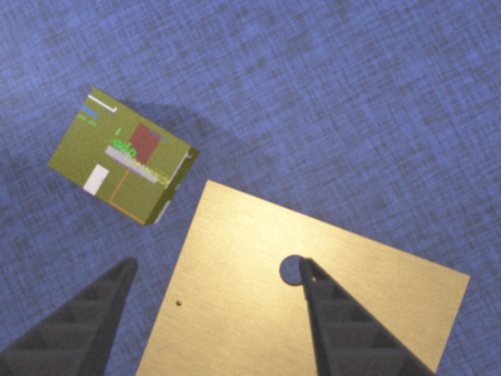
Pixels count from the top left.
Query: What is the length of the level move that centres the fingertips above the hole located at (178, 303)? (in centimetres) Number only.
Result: 8
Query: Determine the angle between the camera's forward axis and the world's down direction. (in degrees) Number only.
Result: 3
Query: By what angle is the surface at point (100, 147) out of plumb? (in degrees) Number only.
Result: 90
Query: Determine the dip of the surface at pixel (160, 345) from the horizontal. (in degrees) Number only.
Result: 0
